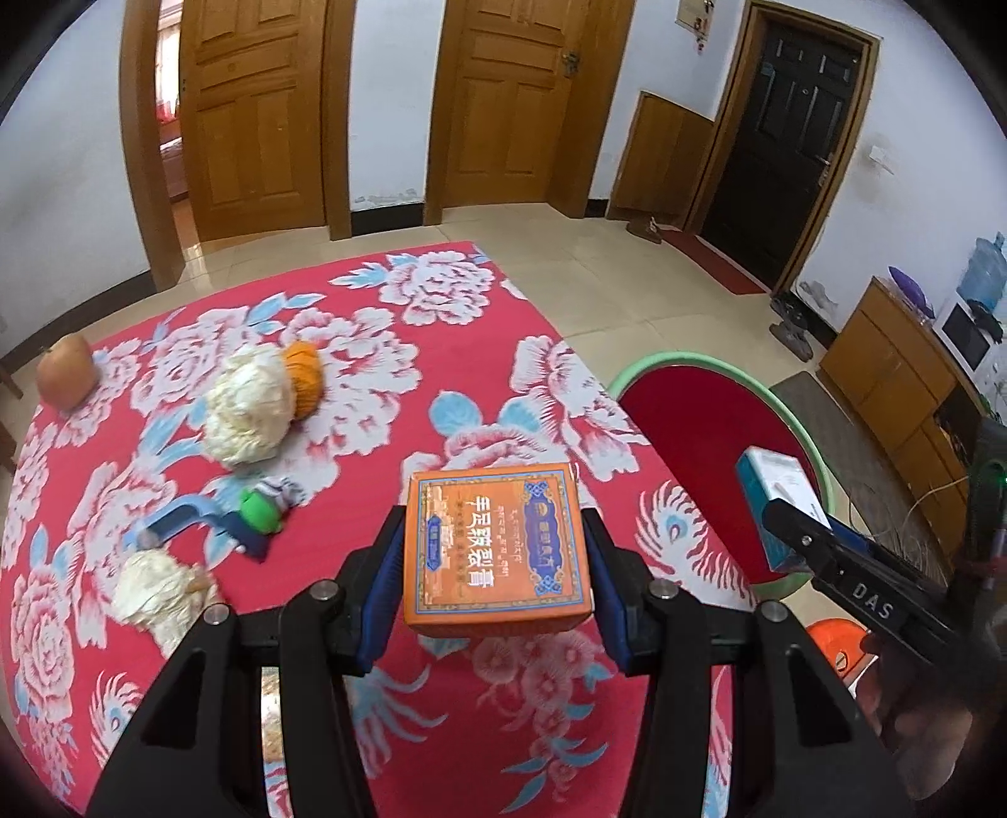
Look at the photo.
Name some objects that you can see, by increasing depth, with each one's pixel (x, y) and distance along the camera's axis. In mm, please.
1. green plastic object: [262, 513], 163 mm
2. white cauliflower: [250, 403], 166 mm
3. orange pumpkin: [302, 360], 226 mm
4. red round stool: [700, 413], 387 mm
5. wooden cabinet: [661, 166], 1917 mm

